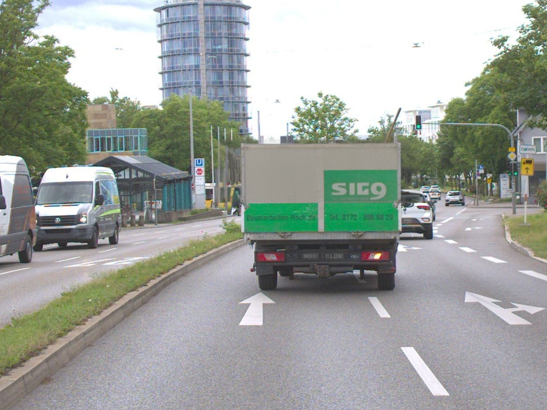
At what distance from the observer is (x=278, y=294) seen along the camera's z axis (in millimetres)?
19634

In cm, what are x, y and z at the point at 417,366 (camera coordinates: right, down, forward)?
(121, 135, 1177)

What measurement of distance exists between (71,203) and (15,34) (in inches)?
1310

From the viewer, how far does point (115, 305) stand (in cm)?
1572

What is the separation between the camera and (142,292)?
18.3 m

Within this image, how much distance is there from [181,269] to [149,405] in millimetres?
13540

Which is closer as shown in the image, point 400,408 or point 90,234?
point 400,408

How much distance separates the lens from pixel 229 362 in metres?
12.2

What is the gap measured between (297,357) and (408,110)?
20.7 ft

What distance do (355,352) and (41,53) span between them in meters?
64.3

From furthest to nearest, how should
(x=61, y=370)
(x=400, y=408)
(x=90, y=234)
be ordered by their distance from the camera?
(x=90, y=234)
(x=61, y=370)
(x=400, y=408)

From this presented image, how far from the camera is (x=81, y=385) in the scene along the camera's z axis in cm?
1073

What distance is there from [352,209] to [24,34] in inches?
2262

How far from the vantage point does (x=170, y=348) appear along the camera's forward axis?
13.2 m

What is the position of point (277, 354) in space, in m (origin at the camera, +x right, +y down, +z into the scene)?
(0.04, 1.35, 12.68)

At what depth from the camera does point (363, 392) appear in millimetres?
10386

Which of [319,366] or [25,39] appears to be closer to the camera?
[319,366]

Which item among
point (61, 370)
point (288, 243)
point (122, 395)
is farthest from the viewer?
point (288, 243)

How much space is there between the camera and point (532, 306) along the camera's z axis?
1774 centimetres

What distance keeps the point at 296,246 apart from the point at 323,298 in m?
0.82

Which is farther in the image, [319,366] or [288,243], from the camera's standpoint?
[288,243]

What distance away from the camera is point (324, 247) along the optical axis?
19066 mm

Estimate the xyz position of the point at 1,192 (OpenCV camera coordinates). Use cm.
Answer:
(-626, -29, 3226)
